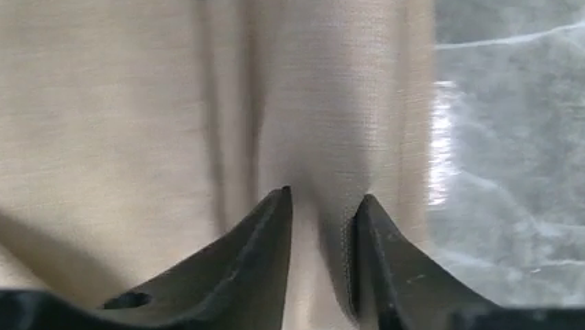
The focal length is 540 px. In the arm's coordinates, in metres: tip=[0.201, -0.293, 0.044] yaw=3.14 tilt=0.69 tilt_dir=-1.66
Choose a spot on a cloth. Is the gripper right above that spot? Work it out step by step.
Cloth: pixel (121, 114)
Where the gripper would land: (322, 191)
Error right in the picture ≈ -0.061 m
Error up in the picture ≈ 0.023 m
Picture right, in the arm's axes = (cos(yaw), sin(yaw)) = (cos(3.14), sin(3.14)) = (-1.000, 0.002)
Picture up, in the arm's axes = (-sin(yaw), cos(yaw)) = (-0.002, -1.000)
Move = error right * picture right + error up * picture up = -0.061 * (-1.000, 0.002) + 0.023 * (-0.002, -1.000) = (0.061, -0.023) m
Target = tip + move = (0.201, -0.293) + (0.061, -0.023) = (0.262, -0.316) m
Distance to move = sqrt(0.061^2 + (-0.023)^2) = 0.065 m
Lined up (within 0.02 m)? 0.065 >= 0.02, so no
